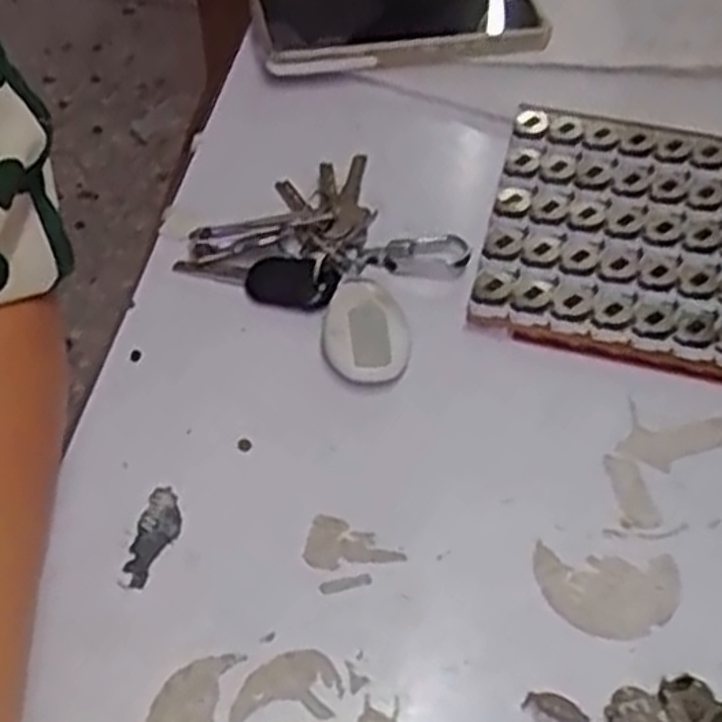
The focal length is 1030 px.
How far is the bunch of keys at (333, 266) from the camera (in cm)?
50.2
